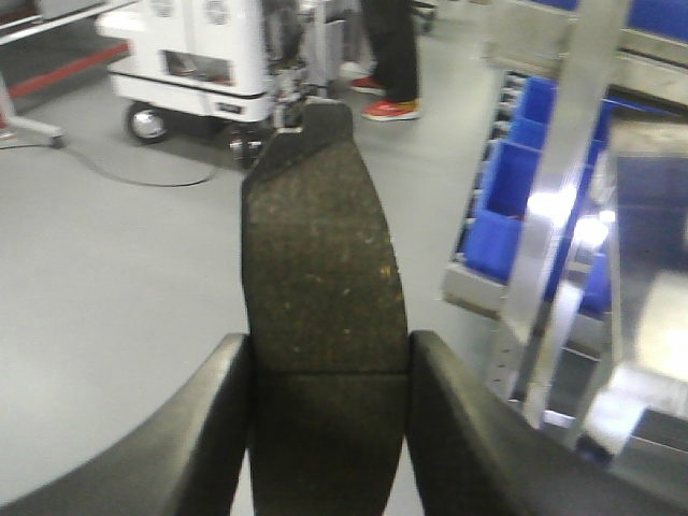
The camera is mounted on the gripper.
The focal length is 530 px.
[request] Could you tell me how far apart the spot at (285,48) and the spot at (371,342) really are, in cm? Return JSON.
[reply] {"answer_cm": 217.9}
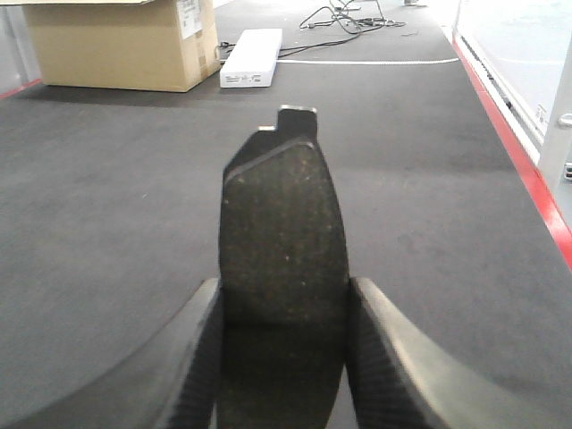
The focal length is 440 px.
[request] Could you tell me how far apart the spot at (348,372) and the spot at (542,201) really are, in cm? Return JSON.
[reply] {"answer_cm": 64.6}
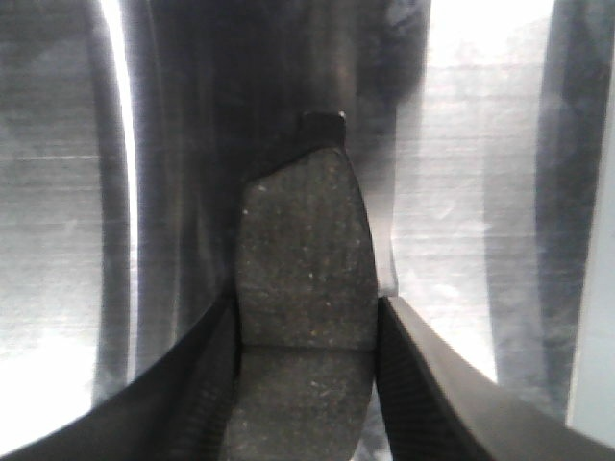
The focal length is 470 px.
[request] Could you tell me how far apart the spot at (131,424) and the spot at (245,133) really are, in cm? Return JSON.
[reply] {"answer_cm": 7.4}
